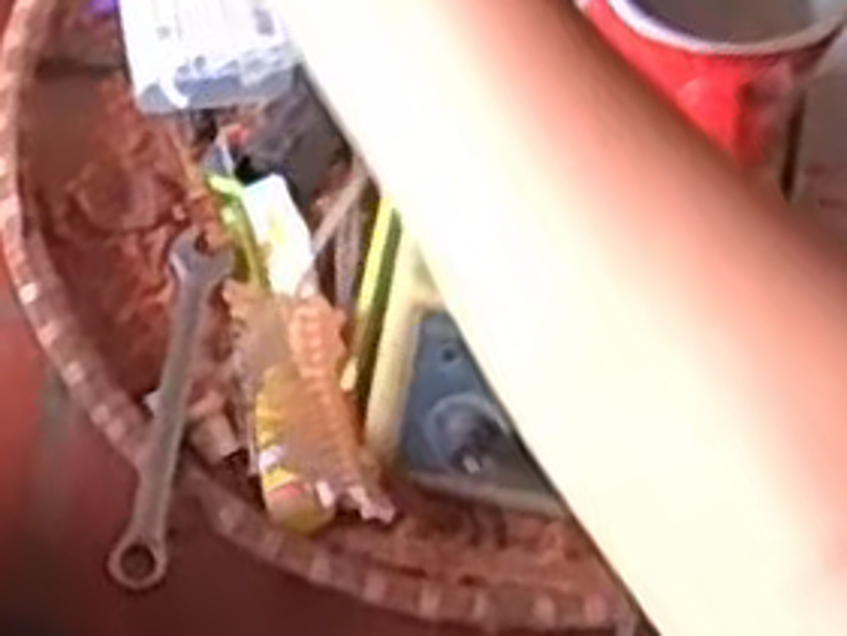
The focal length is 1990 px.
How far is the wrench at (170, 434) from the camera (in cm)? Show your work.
Edges: (206, 234), (131, 592)
Real span across the line of sight ≈ 11.8 cm
Span in pixels = sqrt((206 - 131)^2 + (592 - 234)^2) = 366 px
Distance = focal length * real span / span in pixels = 1990 * 11.8 / 366 = 64.2 cm
